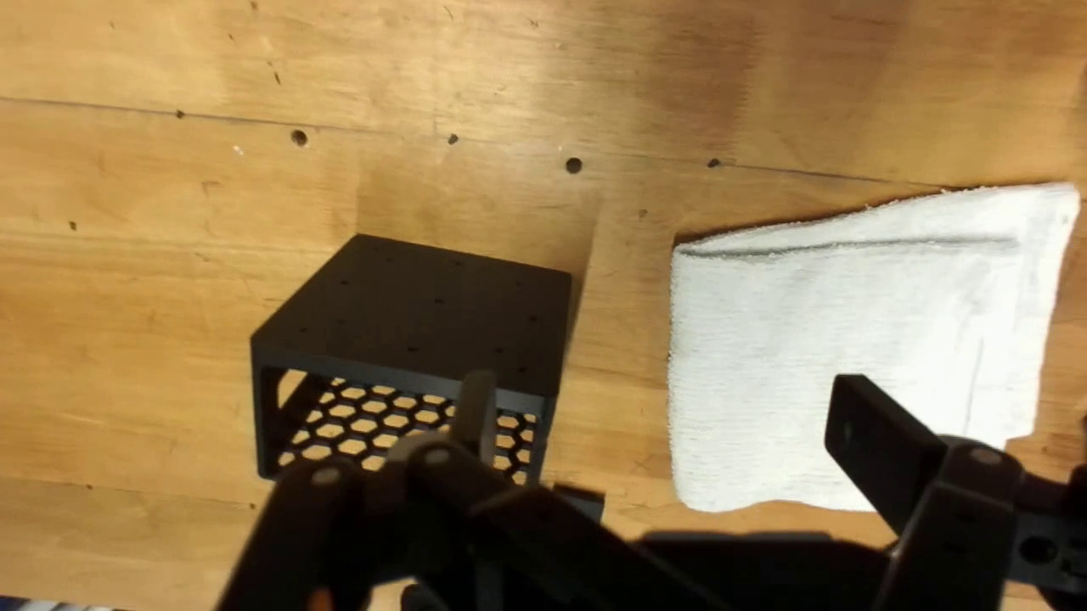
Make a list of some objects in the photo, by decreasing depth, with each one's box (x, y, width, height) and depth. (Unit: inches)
1. white folded cloth: [668, 183, 411, 328], 14.2 in
2. black plastic box: [251, 235, 321, 248], 10.8 in

